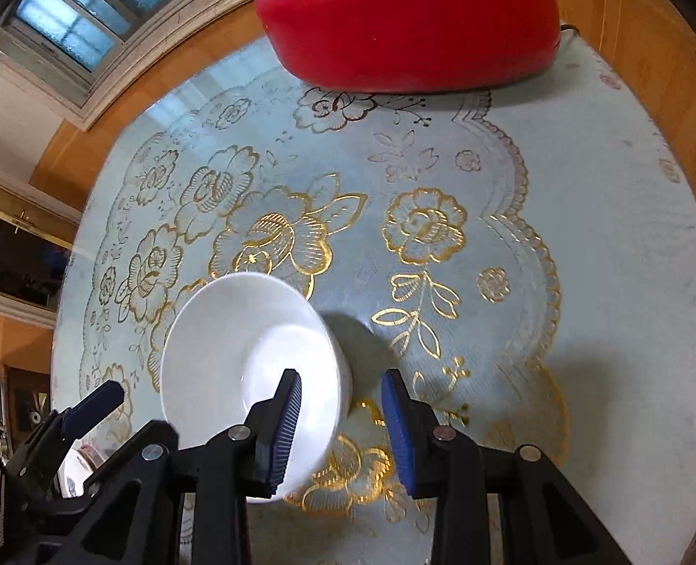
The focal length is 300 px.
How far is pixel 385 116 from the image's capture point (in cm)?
22.2

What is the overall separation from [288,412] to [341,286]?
0.357ft

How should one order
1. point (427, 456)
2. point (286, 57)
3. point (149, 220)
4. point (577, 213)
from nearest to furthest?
point (427, 456), point (577, 213), point (286, 57), point (149, 220)

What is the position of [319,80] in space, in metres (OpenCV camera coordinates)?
(-0.025, -0.190, 0.228)

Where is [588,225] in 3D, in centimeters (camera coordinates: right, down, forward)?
(16.0, -4.1, 14.5)

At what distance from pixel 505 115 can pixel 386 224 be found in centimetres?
14.4

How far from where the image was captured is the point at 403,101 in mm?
222

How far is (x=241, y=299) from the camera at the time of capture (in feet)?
0.486

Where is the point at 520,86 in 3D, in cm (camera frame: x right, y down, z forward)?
(15.8, -18.3, 19.0)

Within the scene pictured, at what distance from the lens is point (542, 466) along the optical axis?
0.179 feet

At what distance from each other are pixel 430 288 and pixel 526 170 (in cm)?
11.4

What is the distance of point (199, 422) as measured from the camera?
0.455ft

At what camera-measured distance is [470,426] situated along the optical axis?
0.139 meters

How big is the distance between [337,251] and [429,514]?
7.06 inches

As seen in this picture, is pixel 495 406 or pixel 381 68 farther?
pixel 381 68

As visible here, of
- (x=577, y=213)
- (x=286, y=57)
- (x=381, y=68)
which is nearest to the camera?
(x=577, y=213)

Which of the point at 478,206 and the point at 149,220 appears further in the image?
the point at 149,220

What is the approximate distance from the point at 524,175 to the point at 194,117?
0.437m

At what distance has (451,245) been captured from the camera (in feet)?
0.567

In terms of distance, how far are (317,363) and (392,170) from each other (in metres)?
0.144

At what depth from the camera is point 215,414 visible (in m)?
0.150

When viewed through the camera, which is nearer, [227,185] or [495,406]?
[495,406]

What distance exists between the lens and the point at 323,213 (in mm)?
210
